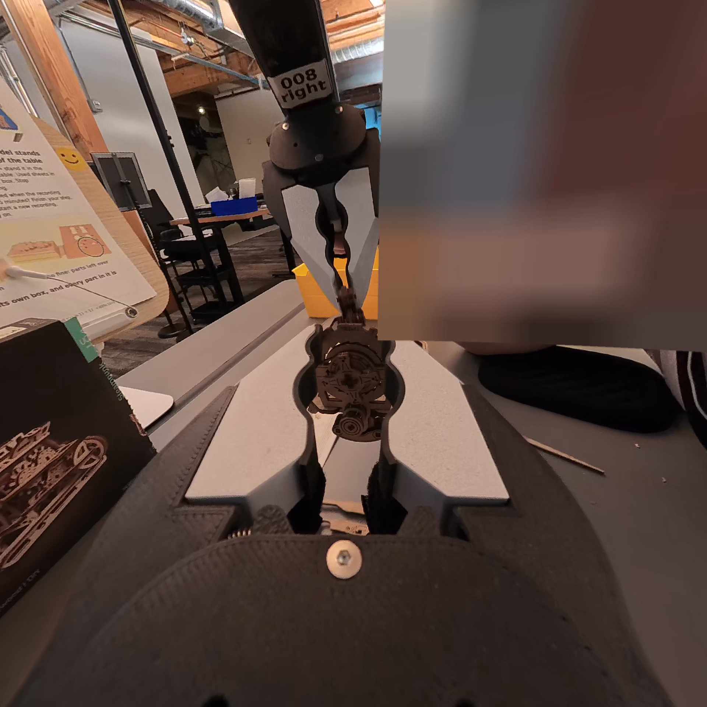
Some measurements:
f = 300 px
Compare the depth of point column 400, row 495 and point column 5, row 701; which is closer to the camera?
Point column 400, row 495 is nearer.
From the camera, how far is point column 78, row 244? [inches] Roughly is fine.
Point column 78, row 244 sits about 12 inches away.
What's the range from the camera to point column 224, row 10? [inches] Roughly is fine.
Estimated at 138 inches.
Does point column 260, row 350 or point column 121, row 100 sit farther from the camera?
Probably point column 121, row 100.
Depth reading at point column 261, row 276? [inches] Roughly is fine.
Its depth is about 145 inches.
